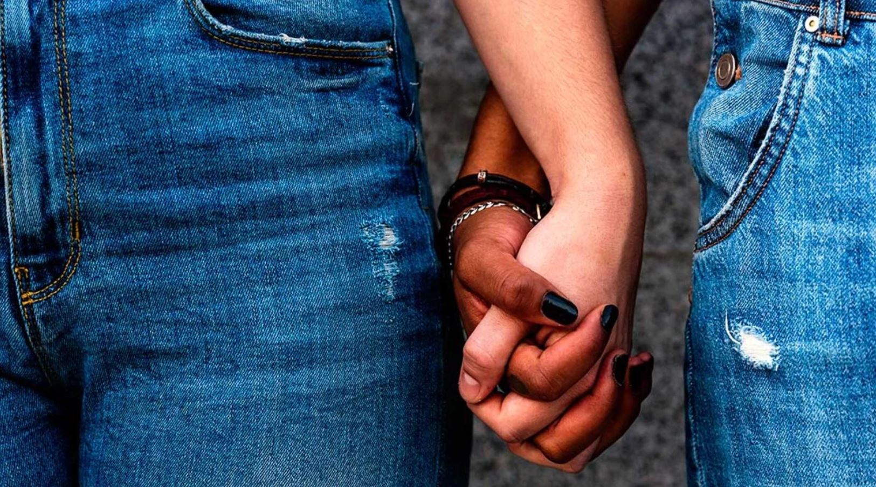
**Question:** Can you tell whether the brown leather bracelet at (485, 193) is broader than 0.096 meters?
**Answer:** no

**Question:** Distance from the braided bracelet at (472, 214) to the brown leather bracelet at (485, 193)? Roughly is fine.
**Answer:** 0.02 meters

